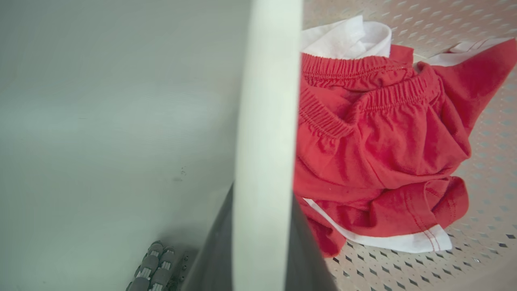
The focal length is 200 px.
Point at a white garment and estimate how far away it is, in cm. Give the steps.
Position in the image: (347, 39)
Opposite edges: (344, 20), (347, 58)
Size in the image = sqrt((347 - 344)^2 + (58 - 20)^2) = 38 px
Actual size: about 2.8 cm
Distance = focal length * actual size / size in the image = 200 * 2.8 / 38 = 14.7 cm
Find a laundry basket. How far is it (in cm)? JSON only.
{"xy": [431, 24], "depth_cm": 15.0}
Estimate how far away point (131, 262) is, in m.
0.190
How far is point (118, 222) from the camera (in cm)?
18.1
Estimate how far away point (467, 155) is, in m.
0.157
